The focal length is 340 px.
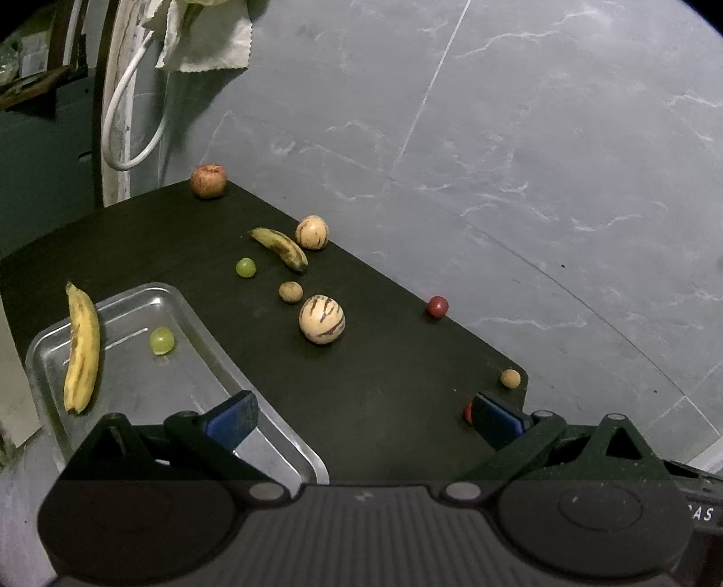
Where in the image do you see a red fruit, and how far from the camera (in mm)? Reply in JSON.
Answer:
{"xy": [437, 306], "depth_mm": 485}

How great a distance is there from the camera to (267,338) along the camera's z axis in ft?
1.211

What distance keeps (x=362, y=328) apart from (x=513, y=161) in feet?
0.959

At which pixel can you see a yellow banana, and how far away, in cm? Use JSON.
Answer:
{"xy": [82, 350], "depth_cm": 23.0}

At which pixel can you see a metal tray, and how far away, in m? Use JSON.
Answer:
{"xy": [136, 384], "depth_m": 0.267}

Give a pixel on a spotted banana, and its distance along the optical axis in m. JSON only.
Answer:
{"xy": [280, 247], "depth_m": 0.457}

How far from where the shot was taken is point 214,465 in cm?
7.0

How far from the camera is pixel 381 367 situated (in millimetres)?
397

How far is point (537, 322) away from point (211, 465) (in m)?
0.479

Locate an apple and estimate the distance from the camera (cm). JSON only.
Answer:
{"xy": [208, 181], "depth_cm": 49.2}

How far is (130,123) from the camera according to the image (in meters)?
0.543

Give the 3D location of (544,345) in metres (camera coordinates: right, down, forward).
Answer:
(0.271, 0.050, 0.462)

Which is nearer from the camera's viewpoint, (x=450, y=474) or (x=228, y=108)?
(x=450, y=474)

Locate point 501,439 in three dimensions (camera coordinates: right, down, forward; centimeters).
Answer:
(5.1, 4.8, 11.2)

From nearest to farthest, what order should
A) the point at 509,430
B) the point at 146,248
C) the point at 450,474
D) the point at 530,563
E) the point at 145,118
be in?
1. the point at 530,563
2. the point at 509,430
3. the point at 450,474
4. the point at 146,248
5. the point at 145,118

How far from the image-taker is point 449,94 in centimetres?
35.6

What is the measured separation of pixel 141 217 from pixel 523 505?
57.7cm

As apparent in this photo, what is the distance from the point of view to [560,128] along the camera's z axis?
1.023ft

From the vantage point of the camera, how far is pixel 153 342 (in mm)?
288

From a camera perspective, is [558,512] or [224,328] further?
[224,328]

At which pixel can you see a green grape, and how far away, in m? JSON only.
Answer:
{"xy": [161, 340], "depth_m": 0.293}

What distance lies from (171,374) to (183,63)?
554 mm

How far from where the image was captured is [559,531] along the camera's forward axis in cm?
4.1
